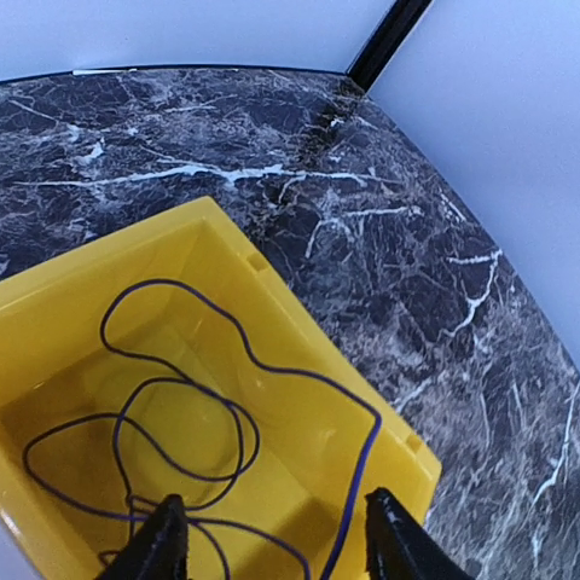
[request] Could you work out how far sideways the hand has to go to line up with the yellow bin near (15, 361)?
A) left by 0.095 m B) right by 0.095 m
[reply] A
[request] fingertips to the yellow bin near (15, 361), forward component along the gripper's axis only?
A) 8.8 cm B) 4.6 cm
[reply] B
